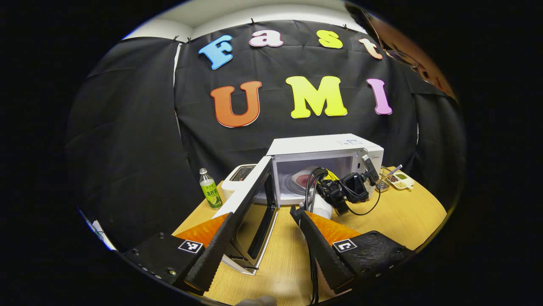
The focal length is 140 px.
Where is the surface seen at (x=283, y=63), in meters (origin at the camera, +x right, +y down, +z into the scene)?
(0.074, -0.600, 0.615)

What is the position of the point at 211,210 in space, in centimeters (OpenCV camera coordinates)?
(-23.9, 25.5, 47.0)

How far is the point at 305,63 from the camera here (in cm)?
60.4

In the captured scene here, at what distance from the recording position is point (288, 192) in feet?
1.635

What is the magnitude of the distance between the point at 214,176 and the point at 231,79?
666 millimetres

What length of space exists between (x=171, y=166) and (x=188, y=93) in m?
0.504

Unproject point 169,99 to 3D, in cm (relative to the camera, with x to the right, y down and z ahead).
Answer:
(-60.2, -37.8, 57.9)

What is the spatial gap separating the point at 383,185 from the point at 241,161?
73.5cm

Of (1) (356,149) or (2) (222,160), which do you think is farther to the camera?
(2) (222,160)

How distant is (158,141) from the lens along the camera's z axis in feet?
1.799

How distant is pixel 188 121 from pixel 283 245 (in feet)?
2.690

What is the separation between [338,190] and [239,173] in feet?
1.130

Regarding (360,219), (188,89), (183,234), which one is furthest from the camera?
(188,89)

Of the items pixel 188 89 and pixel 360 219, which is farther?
pixel 188 89

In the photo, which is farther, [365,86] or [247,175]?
[365,86]

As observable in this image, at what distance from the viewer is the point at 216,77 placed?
63.9 cm

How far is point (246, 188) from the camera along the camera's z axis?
0.228 metres

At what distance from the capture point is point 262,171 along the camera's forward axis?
0.983ft

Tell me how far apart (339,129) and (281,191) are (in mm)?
508

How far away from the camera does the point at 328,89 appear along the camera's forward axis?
632mm

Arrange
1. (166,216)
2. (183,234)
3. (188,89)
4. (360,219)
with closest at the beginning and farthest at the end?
1. (183,234)
2. (360,219)
3. (166,216)
4. (188,89)

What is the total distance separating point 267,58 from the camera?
0.607 m

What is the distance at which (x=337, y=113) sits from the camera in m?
0.661
